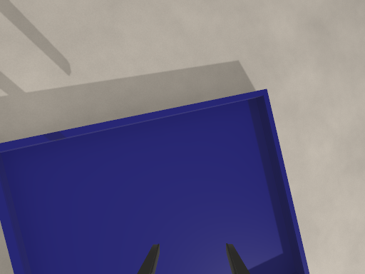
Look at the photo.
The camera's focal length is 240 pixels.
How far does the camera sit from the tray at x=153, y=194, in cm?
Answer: 17.9 centimeters
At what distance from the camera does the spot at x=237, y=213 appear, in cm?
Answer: 20.0 centimeters
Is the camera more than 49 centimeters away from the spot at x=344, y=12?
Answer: Nope
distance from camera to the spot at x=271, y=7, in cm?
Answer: 22.6 centimeters
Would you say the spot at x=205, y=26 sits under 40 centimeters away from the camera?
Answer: Yep
